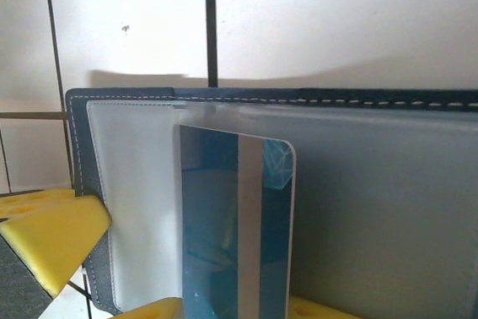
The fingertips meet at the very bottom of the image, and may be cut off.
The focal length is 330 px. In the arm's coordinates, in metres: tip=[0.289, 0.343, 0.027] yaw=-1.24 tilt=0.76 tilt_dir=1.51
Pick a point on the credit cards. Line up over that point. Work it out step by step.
Credit cards: pixel (229, 238)
Spot straight below the gripper: (227, 313)
Offset right in the picture: about 0.005 m
Offset up in the picture: about 0.025 m
Picture right, in the arm's axes = (cos(yaw), sin(yaw)) = (cos(-1.24), sin(-1.24)) = (0.325, -0.946)
Picture up, in the arm's axes = (-sin(yaw), cos(yaw)) = (0.946, 0.325)
Move = offset right * picture right + offset up * picture up = 0.005 * (0.325, -0.946) + 0.025 * (0.946, 0.325) = (0.025, 0.003) m
Target = tip + move = (0.289, 0.343) + (0.025, 0.003) = (0.314, 0.346) m
Length of the move = sqrt(0.025^2 + 0.003^2) = 0.025 m
Lined up before moving (within 0.02 m)? 0.025 >= 0.02, so no
